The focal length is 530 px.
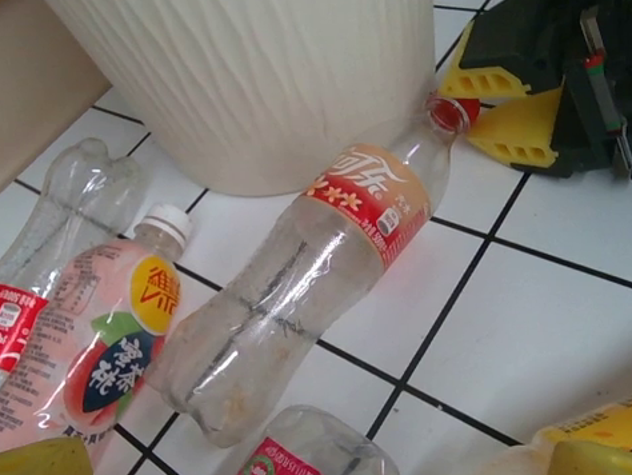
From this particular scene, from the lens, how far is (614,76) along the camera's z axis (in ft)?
0.78

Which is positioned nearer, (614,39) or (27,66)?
(614,39)

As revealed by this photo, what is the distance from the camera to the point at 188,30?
0.26 metres

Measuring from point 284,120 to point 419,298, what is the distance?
0.13 metres

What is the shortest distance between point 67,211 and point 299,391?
8.59 inches

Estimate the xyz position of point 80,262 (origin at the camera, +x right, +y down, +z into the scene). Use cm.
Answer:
(-12.9, 1.4, 28.7)

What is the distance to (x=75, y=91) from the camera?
0.54m

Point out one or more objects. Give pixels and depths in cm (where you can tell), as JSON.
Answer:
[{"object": "pink peach-label bottle", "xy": [107, 351], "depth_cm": 26.1}, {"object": "clear red-label bottle", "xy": [7, 324]}, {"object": "orange-red label", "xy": [370, 200], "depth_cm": 25.5}]

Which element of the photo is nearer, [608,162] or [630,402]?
[630,402]

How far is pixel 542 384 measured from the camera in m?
0.24

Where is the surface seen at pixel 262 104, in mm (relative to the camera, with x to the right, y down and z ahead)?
(-30, -74, 299)

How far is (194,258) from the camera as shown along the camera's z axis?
354 mm

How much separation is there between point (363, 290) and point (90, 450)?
15.9 centimetres

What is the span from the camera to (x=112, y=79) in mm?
325

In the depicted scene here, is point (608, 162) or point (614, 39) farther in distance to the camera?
point (608, 162)

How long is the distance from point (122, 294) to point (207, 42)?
0.13m

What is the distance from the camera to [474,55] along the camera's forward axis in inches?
10.67

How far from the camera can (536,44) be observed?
253 mm
